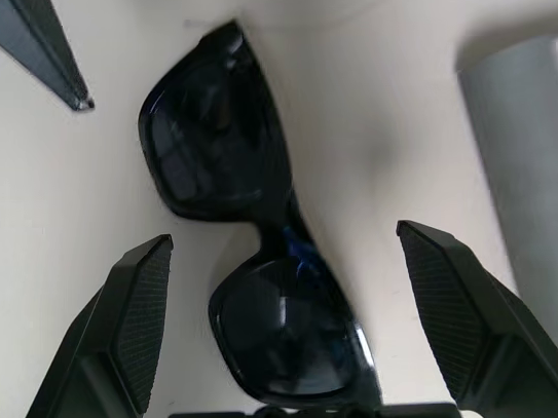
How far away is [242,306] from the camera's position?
0.501 feet

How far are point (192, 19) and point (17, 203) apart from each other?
0.099 m

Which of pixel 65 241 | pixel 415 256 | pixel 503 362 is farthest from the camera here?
pixel 65 241

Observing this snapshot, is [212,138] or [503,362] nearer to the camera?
[503,362]

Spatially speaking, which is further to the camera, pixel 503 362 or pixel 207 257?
pixel 207 257

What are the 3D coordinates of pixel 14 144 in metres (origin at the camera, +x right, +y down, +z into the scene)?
(-0.102, -0.025, 0.150)

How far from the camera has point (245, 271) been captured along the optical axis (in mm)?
153

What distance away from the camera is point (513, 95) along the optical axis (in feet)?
0.562

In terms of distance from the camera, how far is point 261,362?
0.154 metres

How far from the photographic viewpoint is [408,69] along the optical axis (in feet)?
0.550

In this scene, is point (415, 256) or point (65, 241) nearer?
point (415, 256)

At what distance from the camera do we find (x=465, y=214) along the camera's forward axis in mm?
168

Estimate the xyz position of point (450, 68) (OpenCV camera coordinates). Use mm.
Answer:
(69, -57, 170)

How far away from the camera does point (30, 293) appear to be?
148mm

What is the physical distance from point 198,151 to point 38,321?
3.55 inches

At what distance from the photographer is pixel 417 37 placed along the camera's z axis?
169mm

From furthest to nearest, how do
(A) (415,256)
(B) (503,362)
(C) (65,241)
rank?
1. (C) (65,241)
2. (A) (415,256)
3. (B) (503,362)

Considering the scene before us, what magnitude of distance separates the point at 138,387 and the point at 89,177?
0.094 m

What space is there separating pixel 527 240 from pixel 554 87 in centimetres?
6.0

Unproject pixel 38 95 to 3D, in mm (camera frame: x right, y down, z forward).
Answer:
(-93, -44, 152)

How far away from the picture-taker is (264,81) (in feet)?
0.523

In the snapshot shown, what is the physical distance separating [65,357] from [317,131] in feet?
0.395
